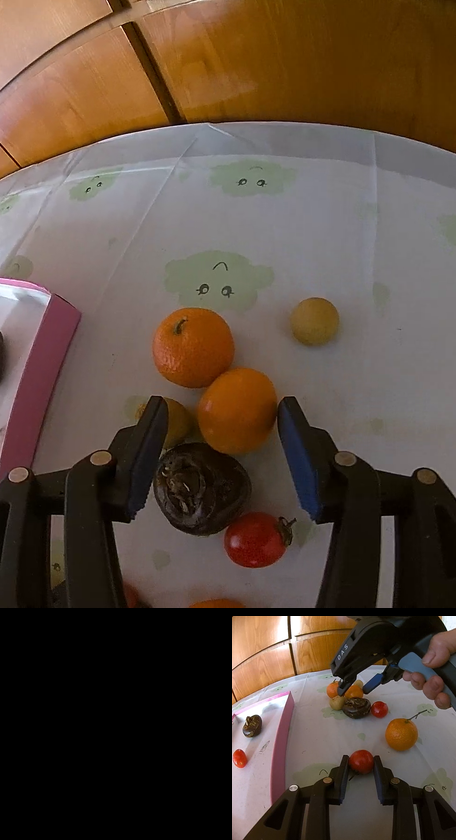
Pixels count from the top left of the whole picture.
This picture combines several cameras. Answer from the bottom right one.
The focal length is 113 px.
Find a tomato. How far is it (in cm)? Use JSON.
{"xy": [361, 761], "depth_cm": 10.3}
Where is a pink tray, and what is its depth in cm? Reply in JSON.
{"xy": [282, 730], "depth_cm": 12.6}
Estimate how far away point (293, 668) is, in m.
0.344
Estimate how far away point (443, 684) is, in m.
0.069
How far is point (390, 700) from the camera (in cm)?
22.5
